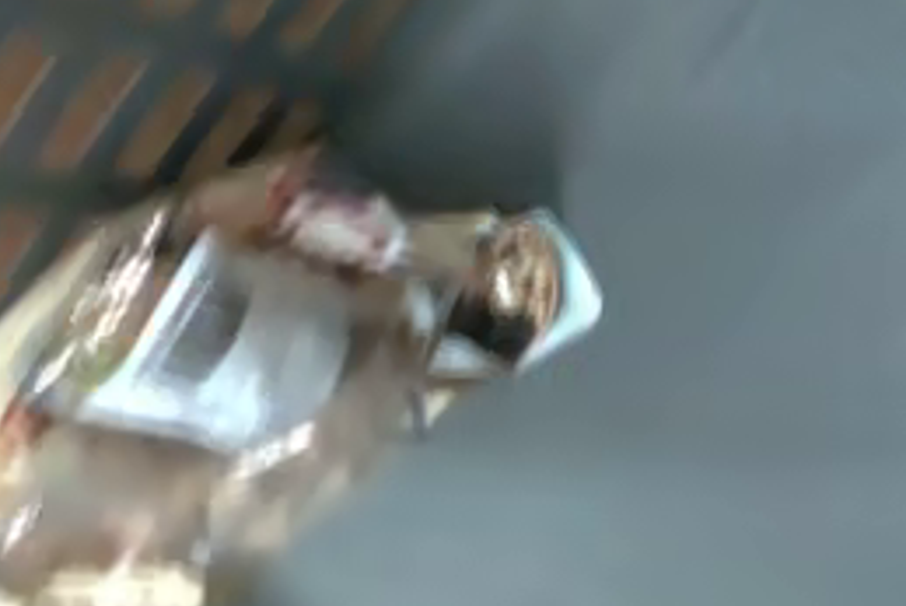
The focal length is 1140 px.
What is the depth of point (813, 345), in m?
0.257
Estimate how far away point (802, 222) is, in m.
0.254
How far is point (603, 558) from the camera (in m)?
0.279
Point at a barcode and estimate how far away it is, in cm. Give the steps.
Location: (211, 327)
Endpoints: (182, 382), (230, 285)
Size in pixels = sqrt((230 - 182)**2 + (382 - 285)**2) = 108 px
Physical size ~ 2.1 cm
Depth = focal length * physical size / size in pixels = 1140 * 2.1 / 108 = 22.2 cm
